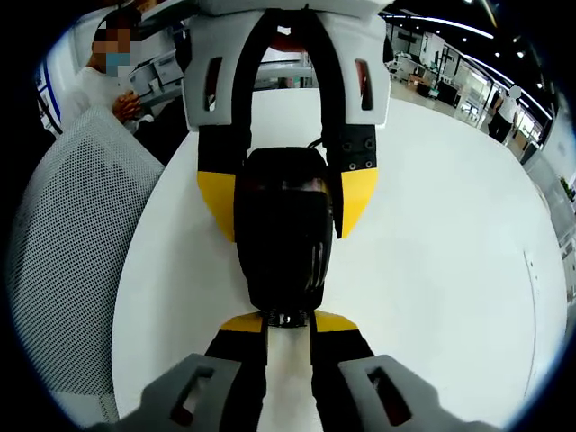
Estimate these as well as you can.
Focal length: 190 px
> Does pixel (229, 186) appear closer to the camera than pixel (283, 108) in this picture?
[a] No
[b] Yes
[b] Yes
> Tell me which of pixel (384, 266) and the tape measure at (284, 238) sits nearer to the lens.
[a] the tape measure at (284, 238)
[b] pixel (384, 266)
[a] the tape measure at (284, 238)
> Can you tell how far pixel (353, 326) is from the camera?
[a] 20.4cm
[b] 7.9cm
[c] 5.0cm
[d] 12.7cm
[b] 7.9cm
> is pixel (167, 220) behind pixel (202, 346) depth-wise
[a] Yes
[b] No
[a] Yes
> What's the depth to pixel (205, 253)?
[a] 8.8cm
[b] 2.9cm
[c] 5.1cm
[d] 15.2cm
[d] 15.2cm
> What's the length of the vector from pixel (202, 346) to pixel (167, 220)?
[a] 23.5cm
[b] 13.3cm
[b] 13.3cm
